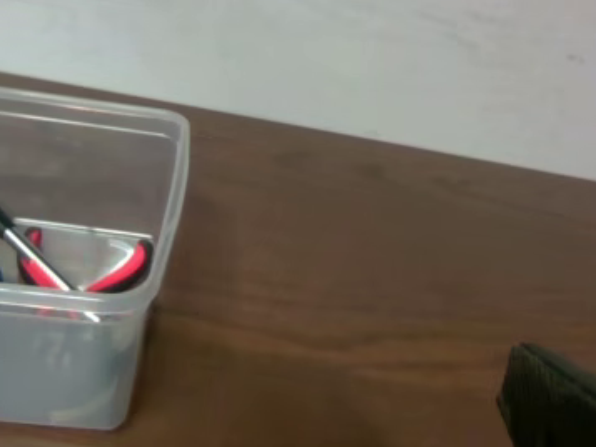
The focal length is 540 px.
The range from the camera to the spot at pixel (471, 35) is 53.9 cm.
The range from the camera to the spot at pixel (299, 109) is 57.2 cm.
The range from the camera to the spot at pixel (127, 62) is 54.8 cm.
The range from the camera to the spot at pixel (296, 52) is 53.8 cm.
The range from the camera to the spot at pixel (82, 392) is 24.0 cm.
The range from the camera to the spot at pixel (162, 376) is 29.9 cm.
